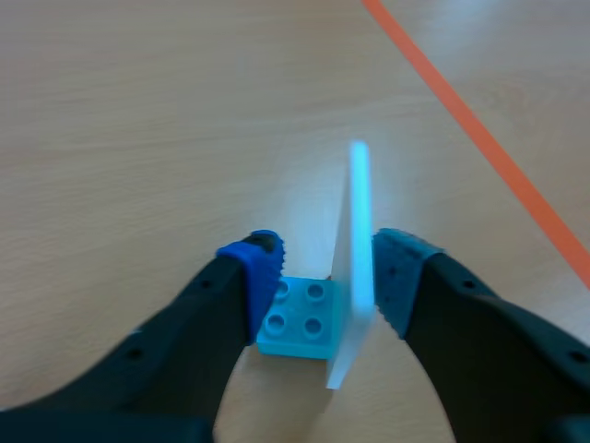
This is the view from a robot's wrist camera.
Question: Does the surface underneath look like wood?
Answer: Yes, it looks like a pale wooden surface.

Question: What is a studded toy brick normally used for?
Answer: It is normally snapped together with other bricks to build things.

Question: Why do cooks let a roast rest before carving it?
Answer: Resting helps the meat hold on to its juices when it is cut.

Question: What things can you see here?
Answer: I can see two dark gripper fingers, a blue studded brick, a thin pale upright panel, and an orange stripe on a wood-like surface.

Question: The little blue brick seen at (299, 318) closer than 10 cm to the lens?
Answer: No

